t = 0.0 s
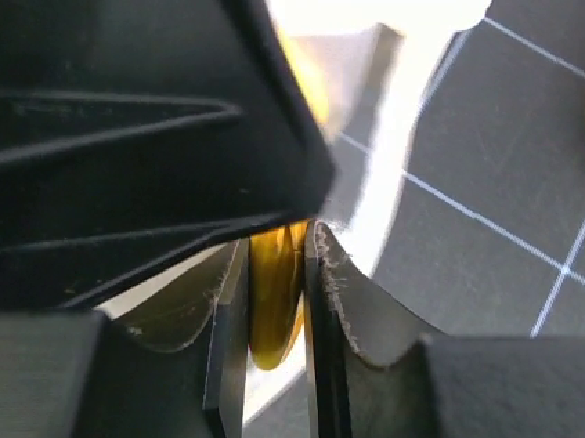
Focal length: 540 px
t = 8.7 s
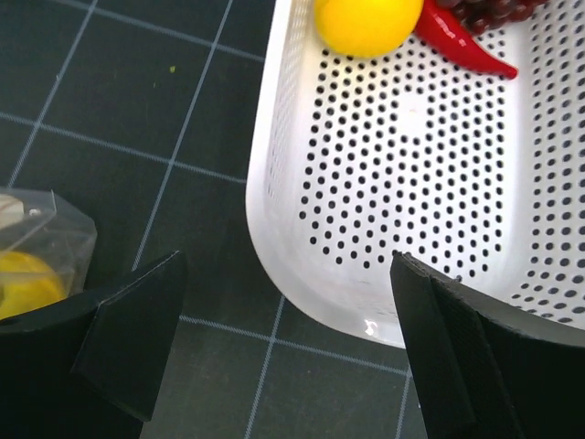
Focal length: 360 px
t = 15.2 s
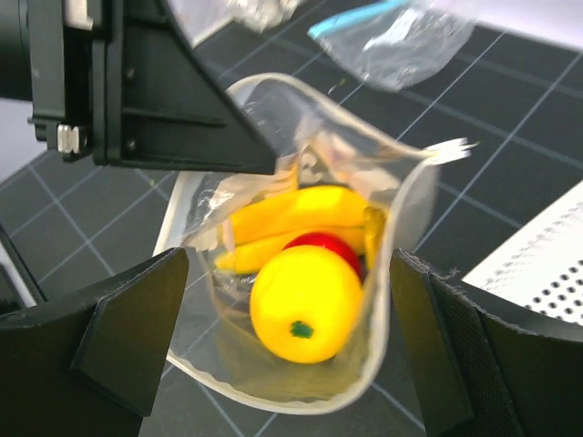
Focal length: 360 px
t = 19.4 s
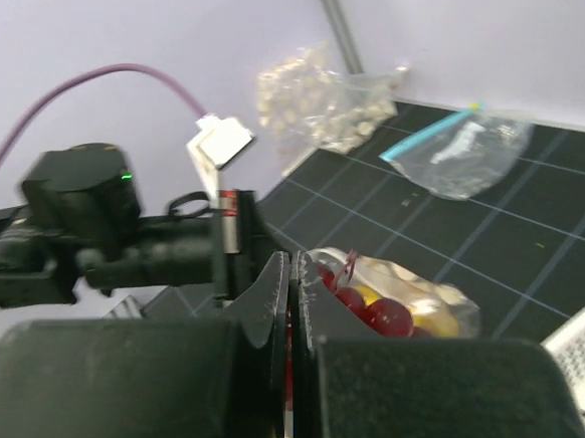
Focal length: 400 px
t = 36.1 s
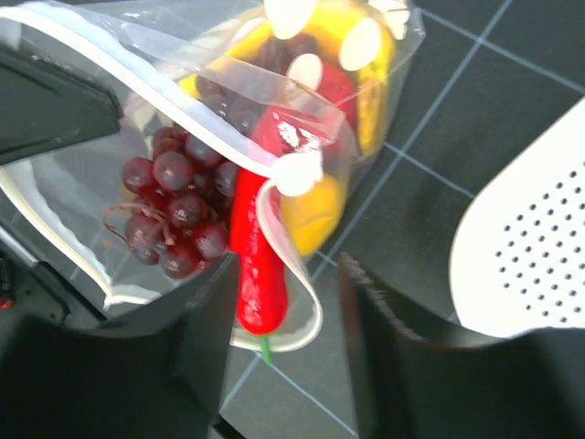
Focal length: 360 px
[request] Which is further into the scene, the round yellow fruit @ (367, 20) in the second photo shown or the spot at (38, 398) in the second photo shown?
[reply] the round yellow fruit @ (367, 20) in the second photo shown
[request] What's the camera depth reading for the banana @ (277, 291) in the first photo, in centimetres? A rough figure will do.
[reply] about 12 cm
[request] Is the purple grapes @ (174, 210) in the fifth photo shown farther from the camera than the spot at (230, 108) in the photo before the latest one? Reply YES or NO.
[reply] NO
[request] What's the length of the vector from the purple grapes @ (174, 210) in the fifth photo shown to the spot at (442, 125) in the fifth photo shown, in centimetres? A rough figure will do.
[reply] about 22 cm
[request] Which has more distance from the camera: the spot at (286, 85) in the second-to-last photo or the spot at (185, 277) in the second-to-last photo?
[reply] the spot at (286, 85) in the second-to-last photo
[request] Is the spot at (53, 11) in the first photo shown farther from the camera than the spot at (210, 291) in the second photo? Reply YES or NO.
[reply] NO
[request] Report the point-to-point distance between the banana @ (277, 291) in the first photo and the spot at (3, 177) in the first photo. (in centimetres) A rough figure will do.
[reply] about 7 cm
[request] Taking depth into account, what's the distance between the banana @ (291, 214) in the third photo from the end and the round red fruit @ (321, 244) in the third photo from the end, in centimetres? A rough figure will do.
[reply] about 6 cm
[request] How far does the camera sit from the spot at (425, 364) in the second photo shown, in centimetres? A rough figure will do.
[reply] about 11 cm
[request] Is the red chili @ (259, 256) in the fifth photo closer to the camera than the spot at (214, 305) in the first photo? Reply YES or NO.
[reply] NO
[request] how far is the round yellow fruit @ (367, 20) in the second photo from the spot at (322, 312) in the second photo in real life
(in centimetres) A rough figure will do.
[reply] about 21 cm
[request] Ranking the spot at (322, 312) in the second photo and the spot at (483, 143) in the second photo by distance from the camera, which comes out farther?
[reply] the spot at (483, 143) in the second photo
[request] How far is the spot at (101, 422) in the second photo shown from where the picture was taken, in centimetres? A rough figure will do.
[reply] about 9 cm
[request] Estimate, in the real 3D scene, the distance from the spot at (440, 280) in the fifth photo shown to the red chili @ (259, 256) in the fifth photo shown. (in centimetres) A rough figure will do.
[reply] about 17 cm
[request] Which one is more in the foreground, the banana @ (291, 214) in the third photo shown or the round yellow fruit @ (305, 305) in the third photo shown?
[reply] the round yellow fruit
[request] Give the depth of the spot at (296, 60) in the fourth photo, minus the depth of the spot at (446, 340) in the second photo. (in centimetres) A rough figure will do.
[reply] 72 cm
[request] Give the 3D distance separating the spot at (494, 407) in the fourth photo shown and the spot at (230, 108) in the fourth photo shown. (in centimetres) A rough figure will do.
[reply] about 82 cm
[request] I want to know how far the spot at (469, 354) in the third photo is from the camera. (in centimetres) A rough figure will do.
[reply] about 9 cm
